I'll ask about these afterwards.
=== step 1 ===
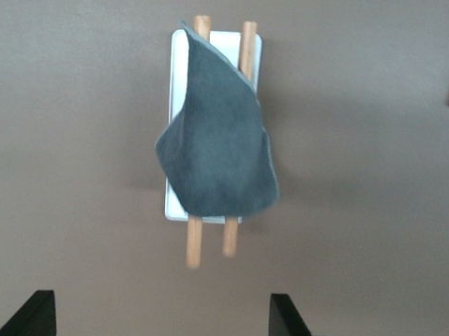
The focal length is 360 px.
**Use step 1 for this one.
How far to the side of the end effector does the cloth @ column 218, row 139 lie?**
0.040 m right

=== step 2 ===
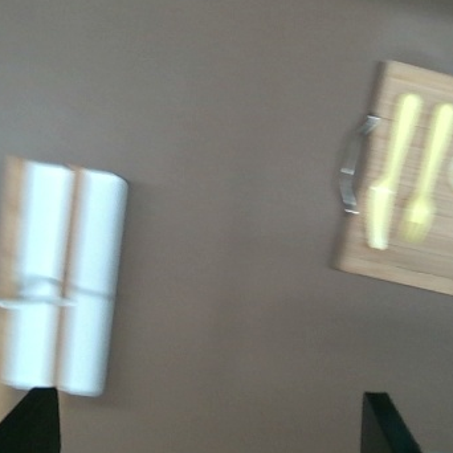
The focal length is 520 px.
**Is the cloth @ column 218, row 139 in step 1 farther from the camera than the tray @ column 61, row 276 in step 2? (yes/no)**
no

